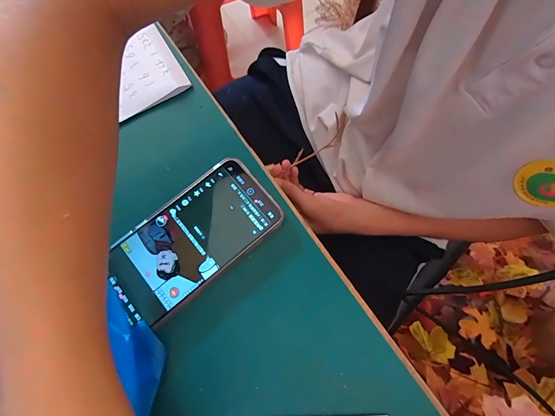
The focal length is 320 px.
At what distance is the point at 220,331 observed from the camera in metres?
0.265

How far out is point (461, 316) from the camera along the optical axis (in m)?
0.719

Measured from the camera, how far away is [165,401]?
236 mm

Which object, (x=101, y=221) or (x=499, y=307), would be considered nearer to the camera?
(x=101, y=221)

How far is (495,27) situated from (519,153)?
10.4 cm

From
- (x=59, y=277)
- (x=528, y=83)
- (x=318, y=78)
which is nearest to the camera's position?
(x=59, y=277)

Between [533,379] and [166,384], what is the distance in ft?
1.877

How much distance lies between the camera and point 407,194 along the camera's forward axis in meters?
0.388

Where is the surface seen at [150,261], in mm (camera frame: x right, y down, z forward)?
(-105, 44, 261)

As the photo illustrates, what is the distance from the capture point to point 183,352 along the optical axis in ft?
0.828

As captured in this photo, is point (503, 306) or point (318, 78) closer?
point (318, 78)

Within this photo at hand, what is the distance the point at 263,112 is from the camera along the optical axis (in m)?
0.476

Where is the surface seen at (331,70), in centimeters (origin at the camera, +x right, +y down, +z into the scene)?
(7.3, -18.4, 42.3)

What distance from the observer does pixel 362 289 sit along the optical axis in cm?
46.1

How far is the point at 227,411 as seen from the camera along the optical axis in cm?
23.8

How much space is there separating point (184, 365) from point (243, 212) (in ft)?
0.426

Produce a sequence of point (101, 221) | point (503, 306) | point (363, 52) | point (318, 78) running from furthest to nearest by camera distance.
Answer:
1. point (503, 306)
2. point (318, 78)
3. point (363, 52)
4. point (101, 221)

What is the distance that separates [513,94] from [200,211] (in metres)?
0.251

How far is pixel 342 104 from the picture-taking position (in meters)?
0.417

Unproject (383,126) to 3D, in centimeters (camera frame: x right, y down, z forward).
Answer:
(12.4, -9.6, 36.9)

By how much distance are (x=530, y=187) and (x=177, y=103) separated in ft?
1.076

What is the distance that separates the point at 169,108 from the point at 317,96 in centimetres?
21.1

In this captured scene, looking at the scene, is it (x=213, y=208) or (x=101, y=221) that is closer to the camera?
(x=101, y=221)
